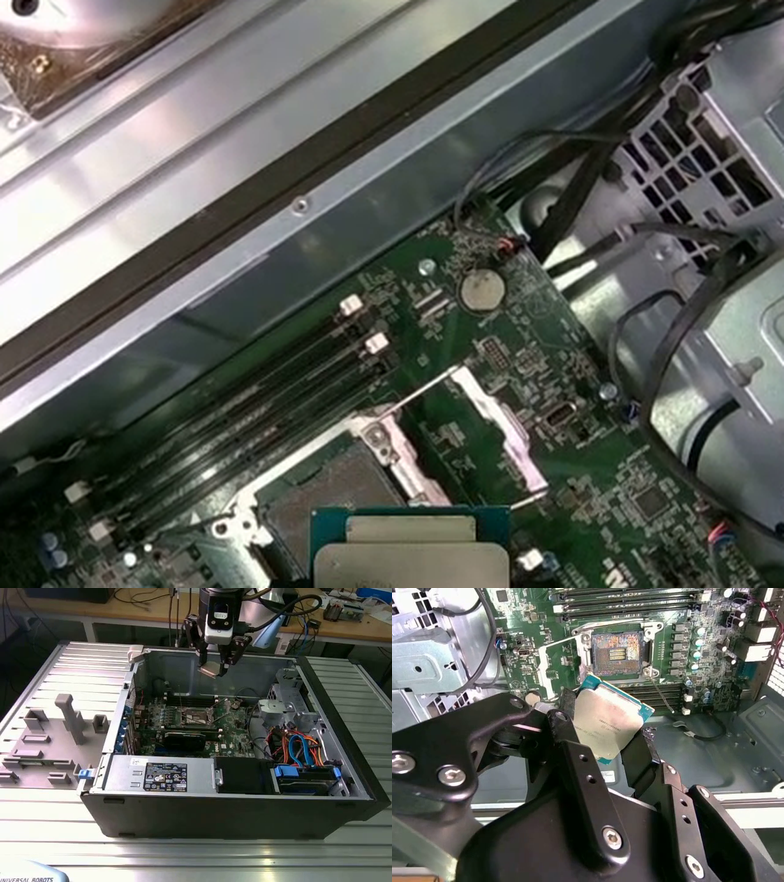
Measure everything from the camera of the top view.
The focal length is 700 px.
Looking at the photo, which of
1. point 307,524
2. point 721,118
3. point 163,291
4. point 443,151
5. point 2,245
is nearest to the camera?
point 163,291

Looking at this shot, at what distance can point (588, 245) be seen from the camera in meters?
0.348

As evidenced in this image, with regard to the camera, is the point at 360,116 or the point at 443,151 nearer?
the point at 360,116

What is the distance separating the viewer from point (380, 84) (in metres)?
0.367

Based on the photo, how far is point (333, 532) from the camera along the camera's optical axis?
0.145 meters

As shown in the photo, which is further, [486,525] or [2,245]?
[2,245]

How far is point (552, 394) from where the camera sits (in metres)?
0.321

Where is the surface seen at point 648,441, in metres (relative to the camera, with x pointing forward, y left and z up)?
(0.308, -0.114, -0.065)

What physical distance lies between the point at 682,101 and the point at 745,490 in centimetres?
18.4

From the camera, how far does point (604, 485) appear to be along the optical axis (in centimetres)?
31.5

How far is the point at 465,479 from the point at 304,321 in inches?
4.09

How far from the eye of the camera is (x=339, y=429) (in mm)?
316

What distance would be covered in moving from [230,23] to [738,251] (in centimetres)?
27.1

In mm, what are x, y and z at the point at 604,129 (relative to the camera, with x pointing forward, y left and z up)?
(327, -97, 75)

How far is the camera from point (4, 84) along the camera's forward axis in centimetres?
36.8

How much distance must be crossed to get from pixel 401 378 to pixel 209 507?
4.17 inches

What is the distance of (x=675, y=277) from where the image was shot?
341mm

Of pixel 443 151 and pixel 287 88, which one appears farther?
pixel 287 88

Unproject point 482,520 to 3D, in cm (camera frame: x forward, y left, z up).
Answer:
(15.2, -2.0, -5.0)

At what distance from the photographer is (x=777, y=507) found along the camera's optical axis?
32.6cm

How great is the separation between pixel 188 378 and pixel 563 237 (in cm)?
19.1

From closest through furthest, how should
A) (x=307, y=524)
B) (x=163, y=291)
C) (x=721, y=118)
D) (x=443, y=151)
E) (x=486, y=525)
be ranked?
1. (x=486, y=525)
2. (x=163, y=291)
3. (x=443, y=151)
4. (x=721, y=118)
5. (x=307, y=524)

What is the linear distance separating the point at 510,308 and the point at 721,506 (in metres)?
0.127
